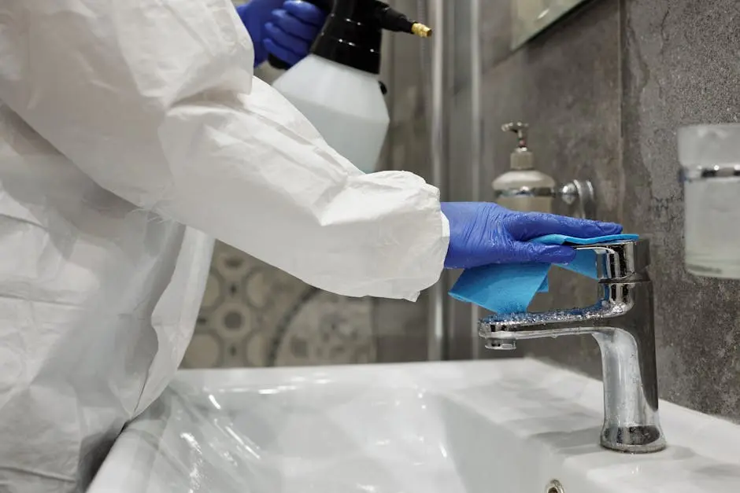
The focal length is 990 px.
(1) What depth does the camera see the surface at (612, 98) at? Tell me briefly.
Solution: I'd estimate 104.9 cm.
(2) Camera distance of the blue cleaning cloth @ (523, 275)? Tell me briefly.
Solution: Estimated at 84.5 cm.
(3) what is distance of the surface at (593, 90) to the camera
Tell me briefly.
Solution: Maybe 109.0 cm.
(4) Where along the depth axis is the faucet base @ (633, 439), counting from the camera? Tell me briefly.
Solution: Looks like 83.8 cm.
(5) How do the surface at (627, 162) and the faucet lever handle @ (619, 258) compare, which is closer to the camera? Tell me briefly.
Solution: The faucet lever handle @ (619, 258) is closer.
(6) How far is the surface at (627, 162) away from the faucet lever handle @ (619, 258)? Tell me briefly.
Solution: About 22.2 cm, straight-line.
